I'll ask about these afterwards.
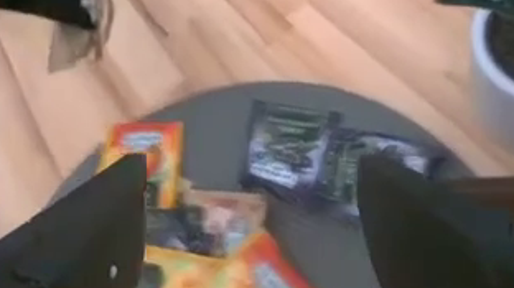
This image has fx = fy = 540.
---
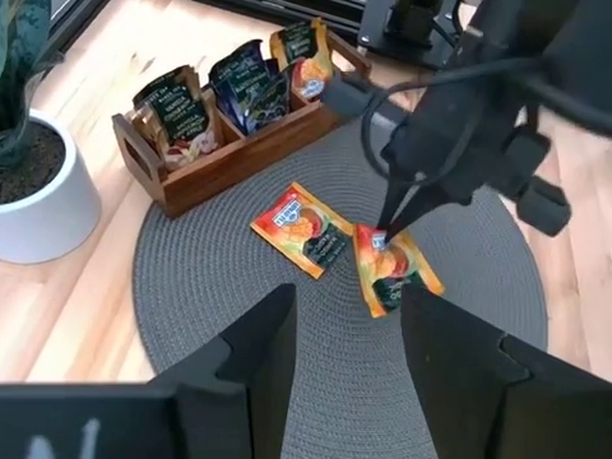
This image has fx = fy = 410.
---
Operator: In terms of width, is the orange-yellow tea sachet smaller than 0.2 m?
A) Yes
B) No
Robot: A) Yes
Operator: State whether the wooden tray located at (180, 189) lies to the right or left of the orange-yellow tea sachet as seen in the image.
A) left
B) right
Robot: A) left
